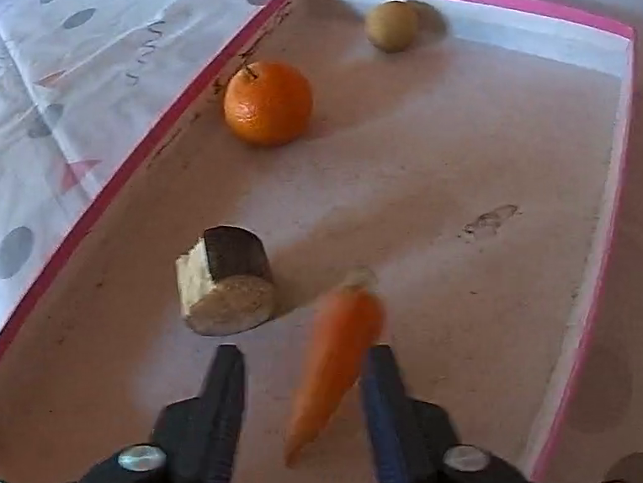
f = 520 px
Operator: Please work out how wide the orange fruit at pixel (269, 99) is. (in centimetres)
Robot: I'd estimate 3.9 cm.
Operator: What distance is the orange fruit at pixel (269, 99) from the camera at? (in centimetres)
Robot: The orange fruit at pixel (269, 99) sits about 21.5 cm away.
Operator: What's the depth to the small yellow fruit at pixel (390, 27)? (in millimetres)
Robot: About 248 mm from the camera.
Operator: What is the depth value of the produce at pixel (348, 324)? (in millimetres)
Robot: 163 mm, roughly.
